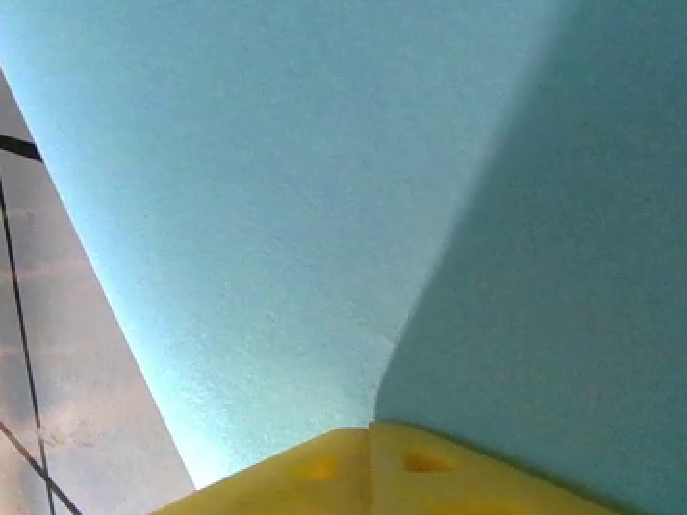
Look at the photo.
Operator: i need the depth for the paper @ (314, 104)
[1] 14.4 cm
[2] 8.3 cm
Robot: [2]
Operator: Which is closer: the spot at pixel (466, 95), the spot at pixel (27, 260)?
[1] the spot at pixel (466, 95)
[2] the spot at pixel (27, 260)
Robot: [1]
Operator: Compared with the spot at pixel (612, 421), is the spot at pixel (79, 293) farther from the camera?
[1] No
[2] Yes
Robot: [2]
Operator: What's the z-distance of the spot at pixel (72, 508) from the camera?
[1] 68.1 cm
[2] 38.2 cm
[3] 21.4 cm
[4] 121.4 cm
Robot: [3]
Operator: please estimate depth for the spot at pixel (147, 433)
[1] 10.4 cm
[2] 16.0 cm
[3] 24.6 cm
[4] 6.8 cm
Robot: [2]
Operator: Distance of the spot at pixel (118, 212) from the lens?
[1] 11.5 cm
[2] 20.4 cm
[3] 3.7 cm
[4] 6.5 cm
Robot: [1]
